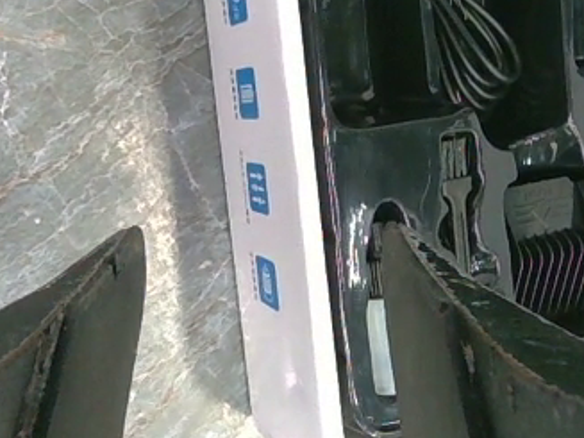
1. Where along the depth axis is the point at (x=292, y=277), counting from the camera (millimetres)?
202 mm
2. Need depth of the point at (x=434, y=158) from the camera. In millimetres, please.
218 mm
3. Which of these two is further from the camera: the point at (x=565, y=177), the point at (x=11, y=177)?
the point at (x=565, y=177)
4. How far is the point at (x=363, y=215) from the point at (x=208, y=15) (millimetres)?
85 mm
5. Find the real distance, not the image one, between the point at (x=292, y=277) and the point at (x=565, y=177). In millimetres, please.
118 mm
6. From this vantage point, how far off is the point at (x=363, y=215) (millimetres)?
204 mm
7. How far off is the point at (x=61, y=49) from whoever took this picture (millimetres)?
213 mm
8. Give an estimate of the distance between the point at (x=11, y=177) and the point at (x=61, y=49). In millimetres, please.
43 mm
